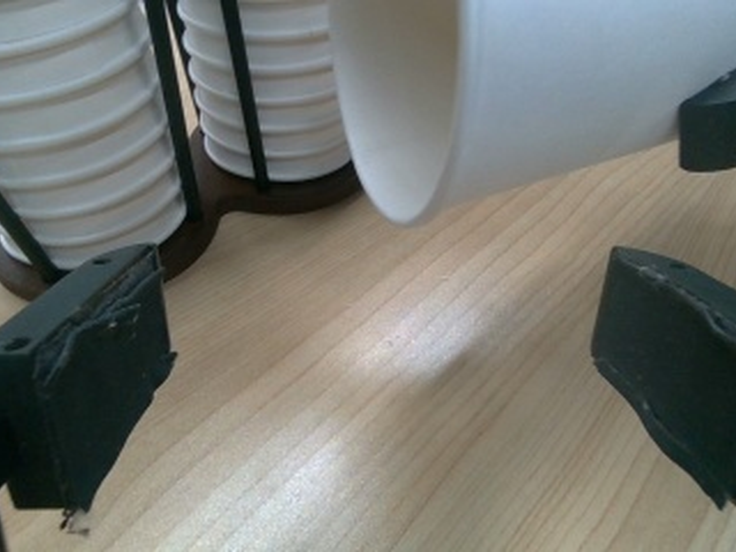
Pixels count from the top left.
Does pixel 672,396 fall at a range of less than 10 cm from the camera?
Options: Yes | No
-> Yes
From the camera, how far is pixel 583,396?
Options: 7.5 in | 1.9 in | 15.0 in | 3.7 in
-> 7.5 in
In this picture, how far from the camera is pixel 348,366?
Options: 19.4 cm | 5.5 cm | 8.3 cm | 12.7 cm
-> 19.4 cm
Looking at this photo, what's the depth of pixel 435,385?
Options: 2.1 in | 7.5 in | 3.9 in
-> 7.5 in
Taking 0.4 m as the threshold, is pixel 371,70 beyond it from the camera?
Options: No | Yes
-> No
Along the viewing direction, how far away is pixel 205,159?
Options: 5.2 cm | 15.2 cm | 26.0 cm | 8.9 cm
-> 26.0 cm
